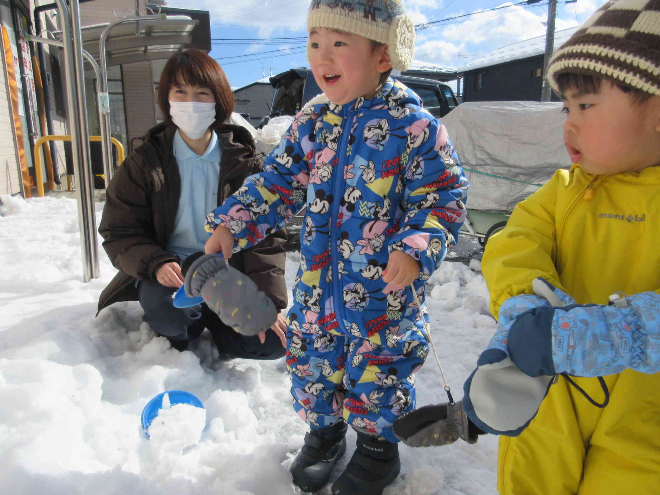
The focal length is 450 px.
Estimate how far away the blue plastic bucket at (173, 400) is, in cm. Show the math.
Opposite edges: (141, 426), (197, 397)
Actual size ~ 23.9 cm
Apparent size = sqrt((197 - 141)**2 + (426 - 397)**2) = 63 px
Depth = focal length * actual size / apparent size = 450 * 23.9 / 63 = 170.7 cm
